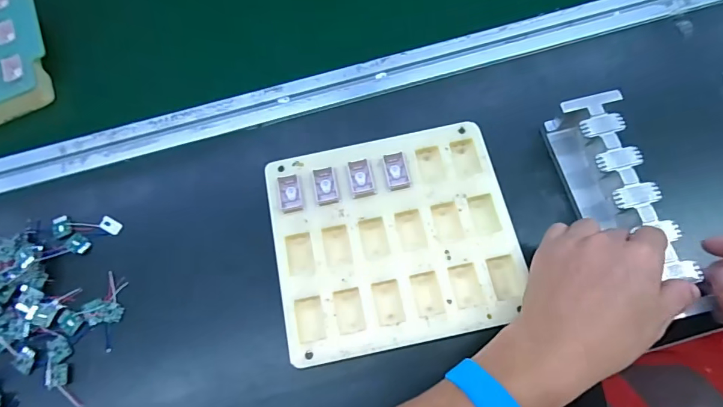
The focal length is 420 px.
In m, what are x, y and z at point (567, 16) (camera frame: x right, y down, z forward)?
(0.222, -0.201, 0.453)

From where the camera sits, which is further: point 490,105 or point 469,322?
point 490,105

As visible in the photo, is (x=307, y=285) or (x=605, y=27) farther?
(x=605, y=27)

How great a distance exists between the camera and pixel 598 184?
0.38 metres

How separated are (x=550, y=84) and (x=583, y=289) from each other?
0.24 metres

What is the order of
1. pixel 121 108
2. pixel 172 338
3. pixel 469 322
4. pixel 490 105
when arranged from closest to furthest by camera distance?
1. pixel 469 322
2. pixel 172 338
3. pixel 490 105
4. pixel 121 108

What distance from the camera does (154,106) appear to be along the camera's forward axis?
65.5 centimetres

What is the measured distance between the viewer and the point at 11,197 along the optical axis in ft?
1.36

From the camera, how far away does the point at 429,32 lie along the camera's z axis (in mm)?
1151

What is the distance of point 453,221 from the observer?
357mm

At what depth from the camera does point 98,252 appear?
15.34 inches

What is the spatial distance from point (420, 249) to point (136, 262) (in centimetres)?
25.9

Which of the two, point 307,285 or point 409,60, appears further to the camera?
point 409,60

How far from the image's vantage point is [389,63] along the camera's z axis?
1.440 feet

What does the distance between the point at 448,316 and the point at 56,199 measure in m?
0.39

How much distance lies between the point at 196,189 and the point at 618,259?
35.2cm

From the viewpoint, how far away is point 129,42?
0.64m

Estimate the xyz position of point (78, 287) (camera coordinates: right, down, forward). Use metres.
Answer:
(-0.254, 0.075, 0.377)

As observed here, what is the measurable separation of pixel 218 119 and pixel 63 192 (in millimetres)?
167

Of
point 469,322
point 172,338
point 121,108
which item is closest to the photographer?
point 469,322

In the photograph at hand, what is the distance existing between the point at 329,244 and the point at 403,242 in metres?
0.06

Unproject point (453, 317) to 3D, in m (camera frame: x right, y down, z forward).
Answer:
(0.071, 0.089, 0.329)

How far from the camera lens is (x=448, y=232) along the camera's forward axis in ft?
1.16
